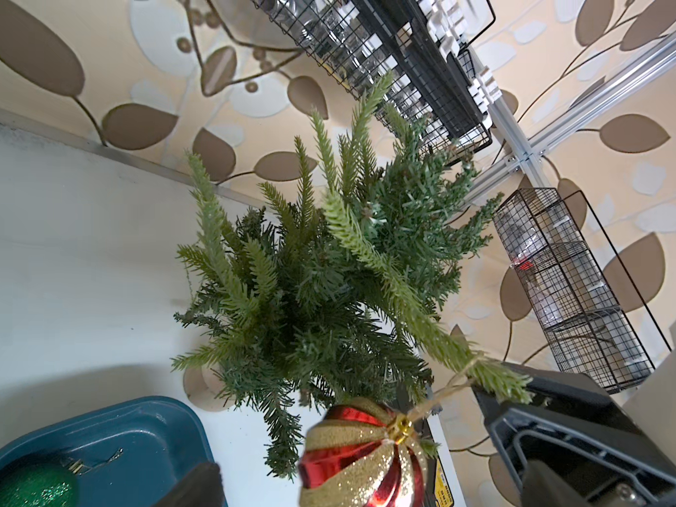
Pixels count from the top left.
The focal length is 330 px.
How far should you strafe to line up with the glittery green bauble, in inches? Roughly is fine.
left: 10
Based on the wrist camera, what up or down move of the end effector aligns it with the glittery green bauble, in inches? Roughly is fine.
down: 6
Moving forward 2 inches along where it's aimed, does the hand stay short of the glittery green bauble? Reply YES or NO.
YES
